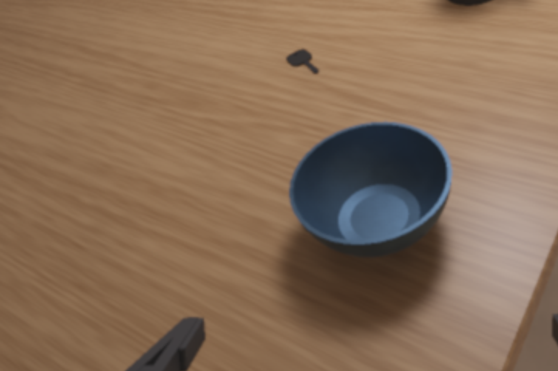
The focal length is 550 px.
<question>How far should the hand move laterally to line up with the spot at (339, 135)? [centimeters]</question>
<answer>2.8 cm to the left.</answer>
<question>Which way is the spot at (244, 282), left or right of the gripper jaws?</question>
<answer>Confirmed: left.</answer>
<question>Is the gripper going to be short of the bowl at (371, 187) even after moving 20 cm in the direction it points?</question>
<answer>yes</answer>
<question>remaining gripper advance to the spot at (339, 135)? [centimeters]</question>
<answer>Something like 28.4 cm.</answer>
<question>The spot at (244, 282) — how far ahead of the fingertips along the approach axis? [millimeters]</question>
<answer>About 237 mm along the axis.</answer>
